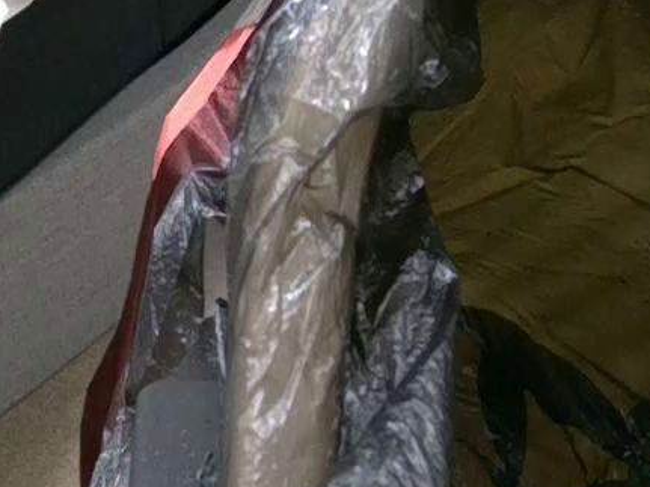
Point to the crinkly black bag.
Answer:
(403, 419)

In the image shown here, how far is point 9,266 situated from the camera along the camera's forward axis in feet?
2.023

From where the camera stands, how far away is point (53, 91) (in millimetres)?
614

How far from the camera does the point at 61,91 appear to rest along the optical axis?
24.50 inches

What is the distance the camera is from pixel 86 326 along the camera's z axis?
0.714 meters

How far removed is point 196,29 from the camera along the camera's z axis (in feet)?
2.547
